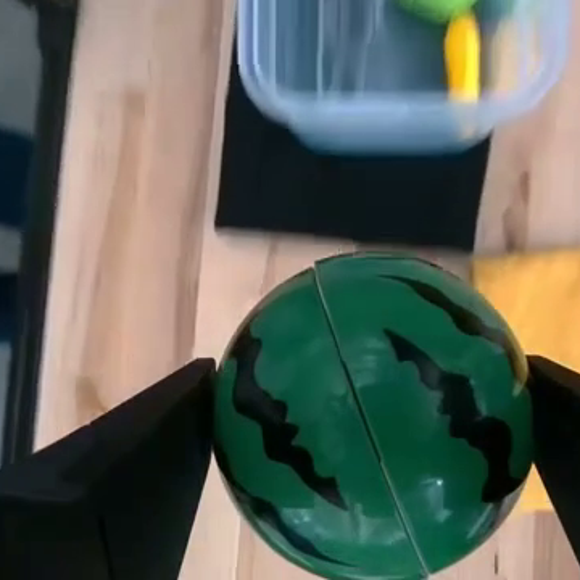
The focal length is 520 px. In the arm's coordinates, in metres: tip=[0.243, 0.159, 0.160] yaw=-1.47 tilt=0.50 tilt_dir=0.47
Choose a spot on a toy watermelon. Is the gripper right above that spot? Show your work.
Toy watermelon: pixel (372, 410)
Going straight down, the gripper lands at: (376, 380)
Offset right in the picture ≈ 0.003 m
Offset up in the picture ≈ -0.002 m
Picture right, in the arm's axes = (cos(yaw), sin(yaw)) = (cos(-1.47), sin(-1.47)) = (0.101, -0.995)
Picture up, in the arm's axes = (-sin(yaw), cos(yaw)) = (0.995, 0.101)
Move = offset right × picture right + offset up × picture up = 0.003 × (0.101, -0.995) + (-0.002) × (0.995, 0.101) = (-0.002, -0.003) m
Goal = tip + move = (0.243, 0.159) + (-0.002, -0.003) = (0.241, 0.156) m
Length of the move = √((-0.002)² + (-0.003)²) = 0.004 m
Lined up (within 0.02 m)? 0.004 < 0.02, so yes
